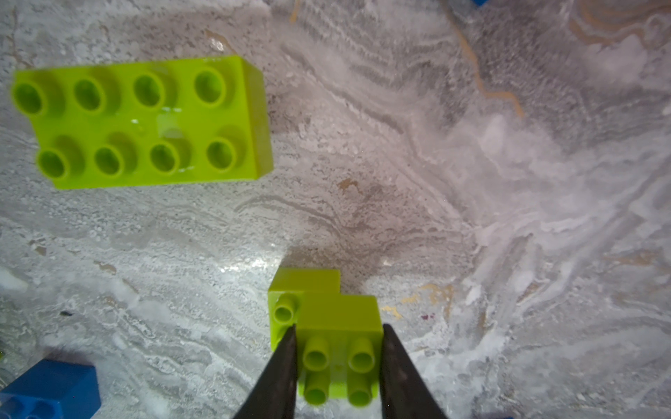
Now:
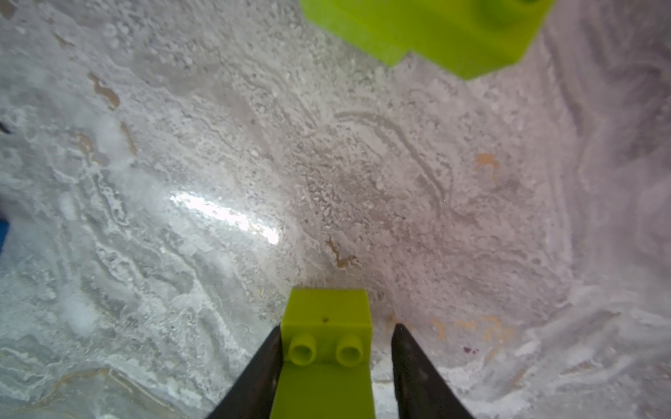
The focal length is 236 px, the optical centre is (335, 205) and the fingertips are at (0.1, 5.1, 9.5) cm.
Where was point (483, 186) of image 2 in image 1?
[357, 201]
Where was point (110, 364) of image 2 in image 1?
out of view
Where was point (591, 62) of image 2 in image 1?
[375, 86]
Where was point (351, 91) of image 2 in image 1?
[235, 191]
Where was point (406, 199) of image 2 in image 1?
[310, 236]
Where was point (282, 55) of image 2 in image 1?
[185, 194]
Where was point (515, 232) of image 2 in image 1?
[401, 218]
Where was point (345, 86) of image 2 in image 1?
[230, 191]
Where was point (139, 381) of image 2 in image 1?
out of view
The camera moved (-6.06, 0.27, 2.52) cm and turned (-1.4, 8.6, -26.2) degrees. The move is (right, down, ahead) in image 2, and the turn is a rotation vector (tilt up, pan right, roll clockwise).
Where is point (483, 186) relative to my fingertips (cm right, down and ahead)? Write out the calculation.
Match in image 1: (357, 201)
Lens distortion: small
With the camera's turn undone = (357, 201) rotated by (1.4, -8.6, 26.2) degrees = (324, 198)
Shift in x = 324 - 483 = -159 px
Pixels from centre = 324 - 335 = -11 px
Depth = (focal length * move right - pixels from centre * move ahead) / shift = (236 * (-6.06) - (-11) * 2.52) / (-159) = (-1430.16 - (-27.72)) / (-159) = -1402.44 / (-159) = 8.8 cm
Right of the camera = (x - centre x) * depth / focal length = (483 - 335) * 8.8 / 236 = 5.5 cm
Down from the camera = (y - centre y) * depth / focal length = (186 - 205) * 8.8 / 236 = -0.7 cm
From the fingertips = (right, down, depth) - fingertips = (5.5, -0.7, 8.8) - (0.1, 5.1, 9.5) = (5.4, -5.8, -0.7) cm
Would the fingertips close on that exact spot? no
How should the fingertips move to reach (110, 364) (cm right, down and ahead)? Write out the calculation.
Match in image 1: out of view, so can't triangulate
Depth ≈ 11.3 cm
Right of the camera ≈ -10.8 cm
Down from the camera ≈ 7.2 cm
From the fingertips = (right, down, depth) - fingertips = (-10.8, 7.2, 11.3) - (0.1, 5.1, 9.5) = (-10.9, 2.1, 1.8) cm
Would the fingertips close on that exact spot? no
